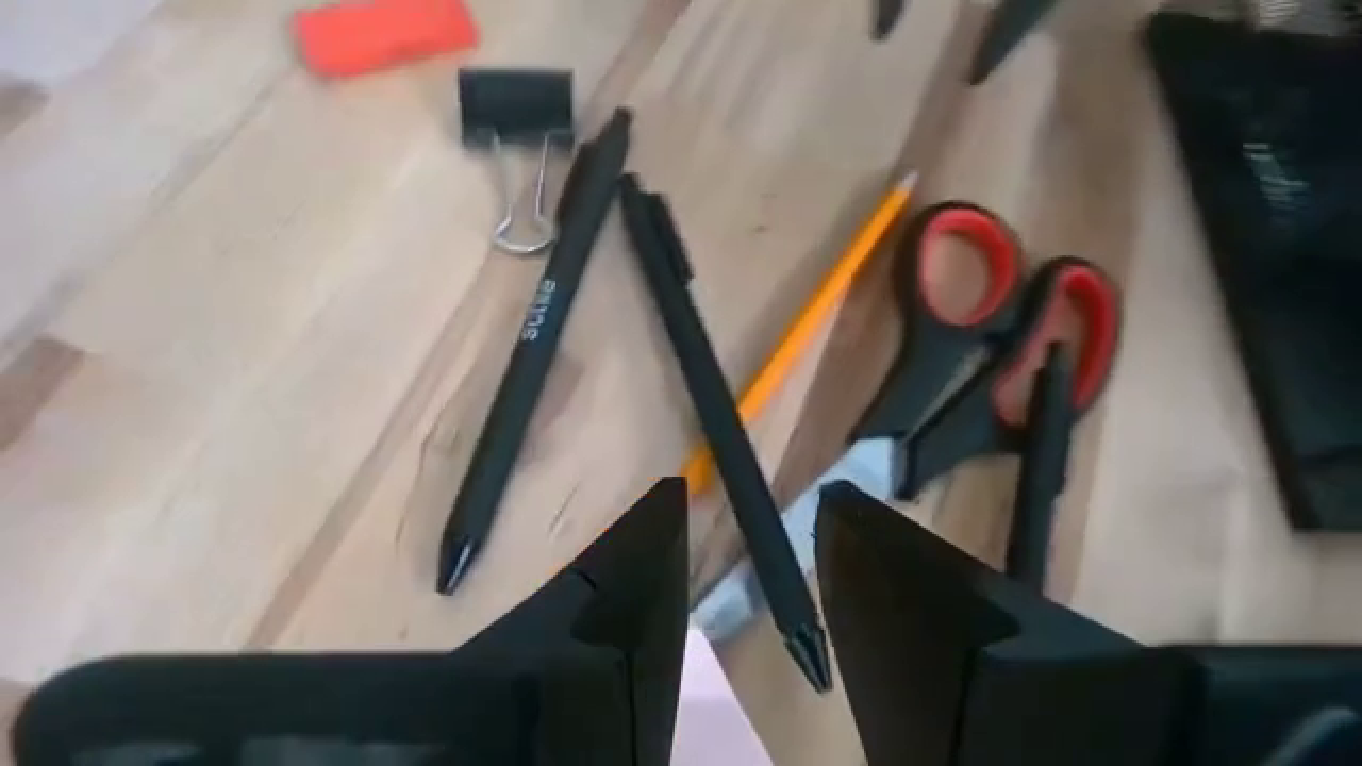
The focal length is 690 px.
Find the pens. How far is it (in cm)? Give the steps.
Position in the image: (713, 426)
Edge pixels: (631, 174), (821, 691)
Span in the image = sqrt((821 - 631)**2 + (691 - 174)**2) = 551 px
Actual span ~ 14.3 cm
Depth = focal length * actual span / span in the image = 690 * 14.3 / 551 = 17.9 cm
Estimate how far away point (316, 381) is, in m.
0.167
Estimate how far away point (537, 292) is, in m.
0.179
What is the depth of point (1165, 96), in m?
0.258
